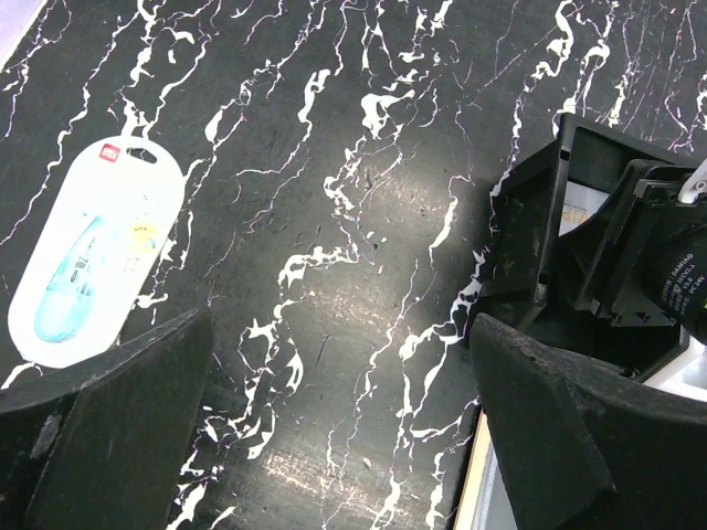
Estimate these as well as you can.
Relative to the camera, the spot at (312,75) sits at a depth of 0.353 m.
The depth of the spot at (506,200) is 0.365 m.
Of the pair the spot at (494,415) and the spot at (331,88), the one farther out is the spot at (331,88).
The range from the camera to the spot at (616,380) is 0.090 m.
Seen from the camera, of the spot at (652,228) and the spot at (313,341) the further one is the spot at (313,341).
